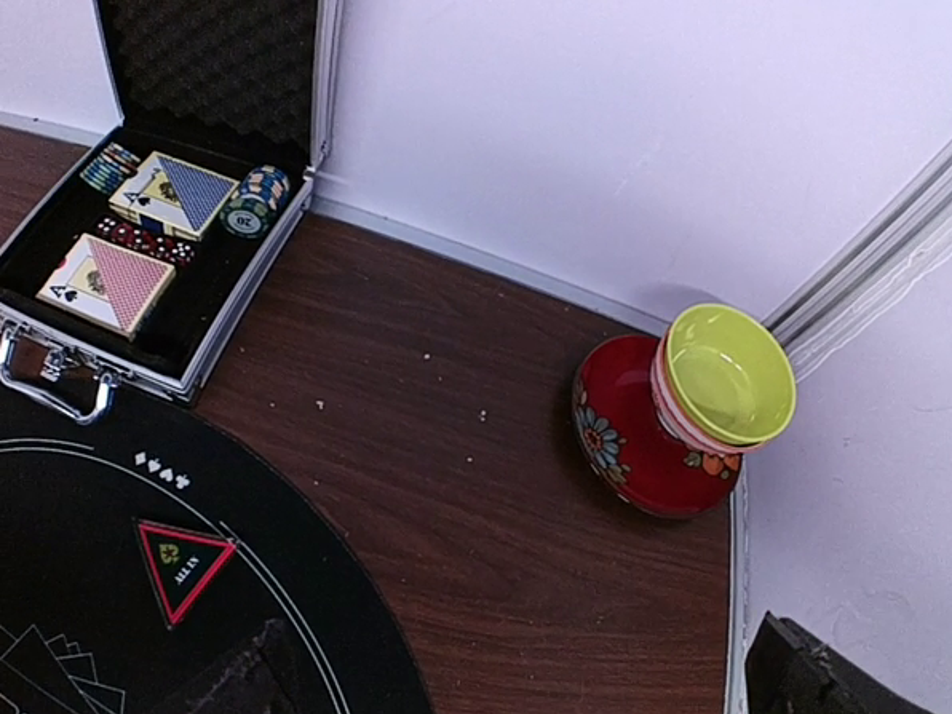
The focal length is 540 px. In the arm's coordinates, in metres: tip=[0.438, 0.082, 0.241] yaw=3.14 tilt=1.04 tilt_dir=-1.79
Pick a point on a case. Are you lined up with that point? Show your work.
Case: pixel (221, 77)
Spot straight below the gripper: (392, 677)
Gap right in the picture ≈ -0.199 m
Gap up in the picture ≈ 0.362 m
Picture right, in the arm's axes = (cos(yaw), sin(yaw)) = (cos(3.14), sin(3.14)) = (-1.000, 0.002)
Picture up, in the arm's axes = (-sin(yaw), cos(yaw)) = (-0.002, -1.000)
Move = gap right × picture right + gap up × picture up = -0.199 × (-1.000, 0.002) + 0.362 × (-0.002, -1.000) = (0.198, -0.362) m
New position = tip + move = (0.438, 0.082) + (0.198, -0.362) = (0.636, -0.280) m
Length of the move = √(0.198² + (-0.362)²) = 0.413 m
Lined up (within 0.02 m)? 0.413 ≥ 0.02, so no
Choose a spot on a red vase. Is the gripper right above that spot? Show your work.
Red vase: pixel (673, 479)
Spot straight below the gripper: (392, 677)
Gap right in the picture ≈ 0.198 m
Gap up in the picture ≈ 0.144 m
Picture right, in the arm's axes = (cos(yaw), sin(yaw)) = (cos(3.14), sin(3.14)) = (-1.000, 0.002)
Picture up, in the arm's axes = (-sin(yaw), cos(yaw)) = (-0.002, -1.000)
Move = gap right × picture right + gap up × picture up = 0.198 × (-1.000, 0.002) + 0.144 × (-0.002, -1.000) = (-0.198, -0.144) m
New position = tip + move = (0.438, 0.082) + (-0.198, -0.144) = (0.240, -0.062) m
Length of the move = √((-0.198)² + (-0.144)²) = 0.245 m
Lined up (within 0.02 m)? 0.245 ≥ 0.02, so no
